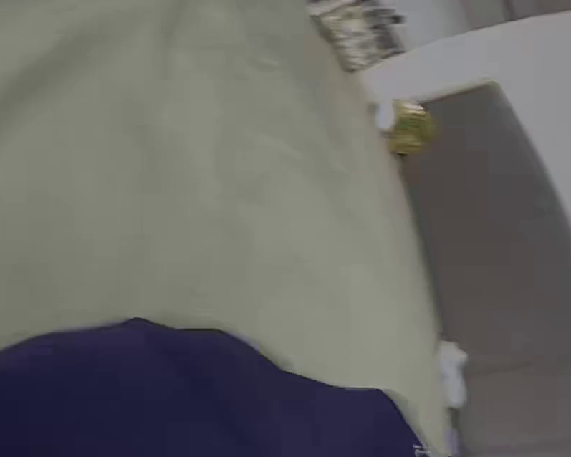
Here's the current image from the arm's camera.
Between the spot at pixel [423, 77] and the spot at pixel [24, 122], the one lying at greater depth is the spot at pixel [423, 77].
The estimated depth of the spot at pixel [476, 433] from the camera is 67.6 cm.
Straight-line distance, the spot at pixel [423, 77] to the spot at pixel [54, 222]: 124.3 cm.
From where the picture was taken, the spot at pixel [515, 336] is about 73.5 cm away.
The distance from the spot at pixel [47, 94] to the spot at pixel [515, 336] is 85.4 cm.
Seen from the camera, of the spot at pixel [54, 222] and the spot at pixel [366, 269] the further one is the spot at pixel [366, 269].
